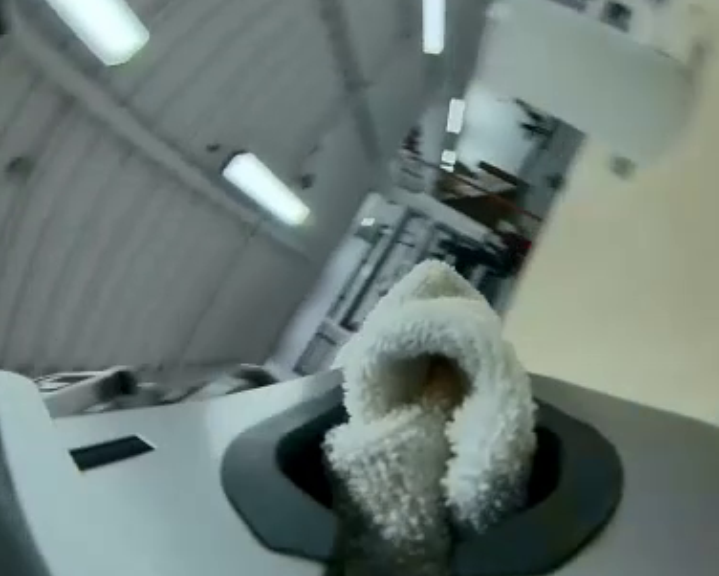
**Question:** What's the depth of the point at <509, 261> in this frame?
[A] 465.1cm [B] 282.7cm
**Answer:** [B]

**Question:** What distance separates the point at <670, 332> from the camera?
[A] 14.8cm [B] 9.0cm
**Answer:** [A]

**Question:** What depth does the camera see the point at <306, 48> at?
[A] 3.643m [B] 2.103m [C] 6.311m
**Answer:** [B]

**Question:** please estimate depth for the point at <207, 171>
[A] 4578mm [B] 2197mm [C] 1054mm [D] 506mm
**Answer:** [B]

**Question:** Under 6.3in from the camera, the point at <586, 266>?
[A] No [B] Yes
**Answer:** [A]

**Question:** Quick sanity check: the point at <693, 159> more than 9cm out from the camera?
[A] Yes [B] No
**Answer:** [A]

